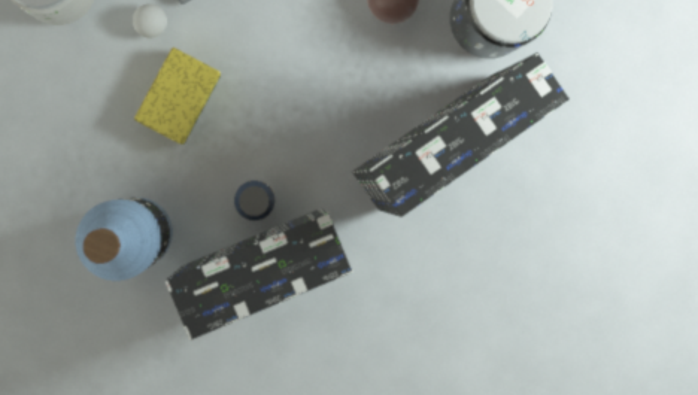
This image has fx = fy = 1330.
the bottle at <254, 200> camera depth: 1.37 metres.
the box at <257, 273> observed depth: 1.24 metres.
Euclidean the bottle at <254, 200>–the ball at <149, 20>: 0.22 metres.
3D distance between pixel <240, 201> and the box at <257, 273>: 0.14 metres.
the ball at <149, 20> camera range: 1.41 metres.
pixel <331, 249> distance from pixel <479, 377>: 0.31 metres.
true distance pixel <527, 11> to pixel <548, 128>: 0.19 metres.
